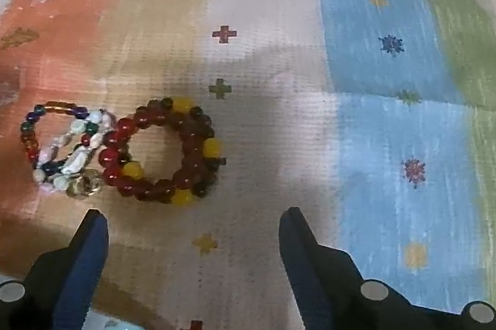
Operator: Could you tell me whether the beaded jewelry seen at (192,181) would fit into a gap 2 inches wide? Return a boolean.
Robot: false
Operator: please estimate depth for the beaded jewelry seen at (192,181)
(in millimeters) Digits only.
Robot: 246
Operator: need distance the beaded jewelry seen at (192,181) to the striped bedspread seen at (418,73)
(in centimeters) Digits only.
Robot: 20.1
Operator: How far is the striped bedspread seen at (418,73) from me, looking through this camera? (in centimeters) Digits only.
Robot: 27.1
